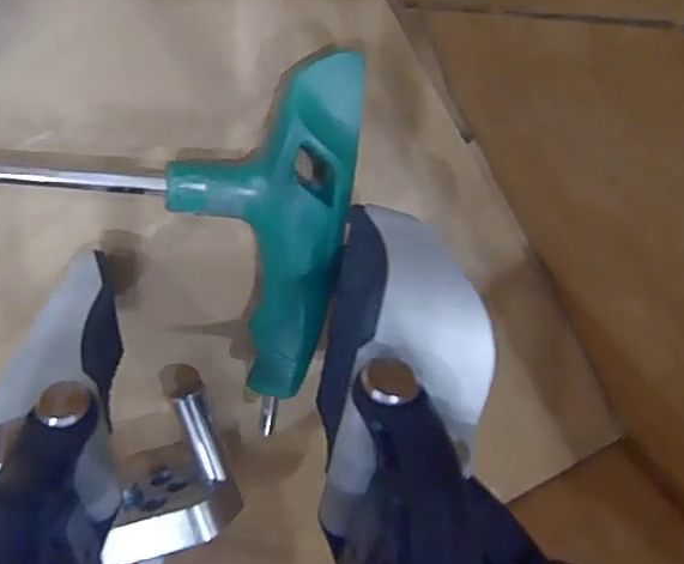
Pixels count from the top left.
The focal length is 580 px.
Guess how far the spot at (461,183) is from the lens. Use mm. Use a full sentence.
Seen from the camera, the spot at (461,183) lies at a depth of 140 millimeters.
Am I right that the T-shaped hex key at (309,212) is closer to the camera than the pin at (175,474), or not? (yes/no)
Yes
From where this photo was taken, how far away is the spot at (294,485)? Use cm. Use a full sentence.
The spot at (294,485) lies at roughly 16.7 centimeters from the camera.
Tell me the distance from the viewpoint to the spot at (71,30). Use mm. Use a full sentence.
The z-distance from the camera to the spot at (71,30) is 101 millimeters.
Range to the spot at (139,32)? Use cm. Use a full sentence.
The z-distance from the camera to the spot at (139,32) is 10.5 centimeters.
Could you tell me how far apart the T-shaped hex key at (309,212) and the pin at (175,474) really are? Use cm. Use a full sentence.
Between the T-shaped hex key at (309,212) and the pin at (175,474), the distance is 7.8 centimeters.
